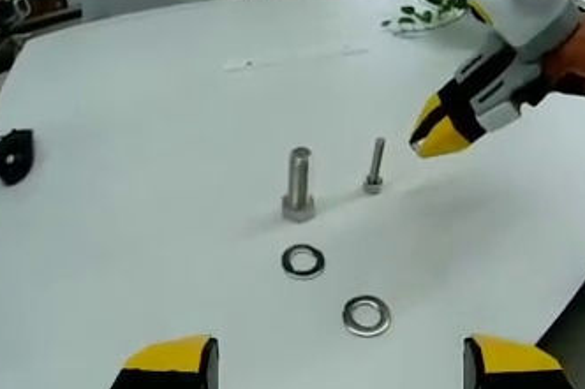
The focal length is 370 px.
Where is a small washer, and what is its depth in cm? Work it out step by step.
Position in the image: (365, 301)
Edges: (342, 316), (390, 316)
Apparent span = 390 - 342 = 48 px
Real span: about 3.7 cm
Depth = focal length * real span / apparent span = 370 * 3.7 / 48 = 28.5 cm
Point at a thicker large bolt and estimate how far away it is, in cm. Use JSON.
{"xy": [298, 206], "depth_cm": 33.7}
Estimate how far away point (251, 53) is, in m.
0.672
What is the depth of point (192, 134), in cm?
43.7
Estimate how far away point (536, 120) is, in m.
0.587
